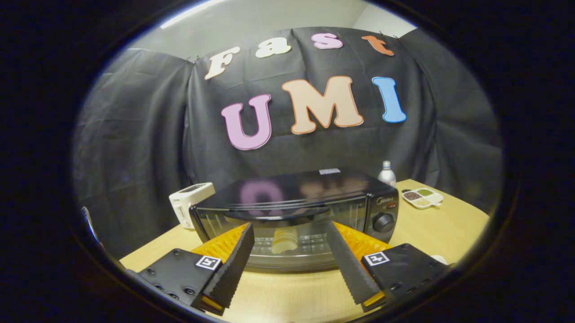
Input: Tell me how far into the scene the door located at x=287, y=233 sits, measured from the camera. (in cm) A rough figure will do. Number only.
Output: 19
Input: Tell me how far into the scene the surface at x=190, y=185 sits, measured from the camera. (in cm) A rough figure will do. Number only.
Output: 85
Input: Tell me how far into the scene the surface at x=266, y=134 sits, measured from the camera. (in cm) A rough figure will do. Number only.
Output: 72
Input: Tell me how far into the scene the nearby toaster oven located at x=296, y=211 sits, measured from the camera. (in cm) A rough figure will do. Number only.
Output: 17
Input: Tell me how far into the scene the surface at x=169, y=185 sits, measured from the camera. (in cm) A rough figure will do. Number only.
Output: 68
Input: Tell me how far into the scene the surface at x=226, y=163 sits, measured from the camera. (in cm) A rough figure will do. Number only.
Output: 79
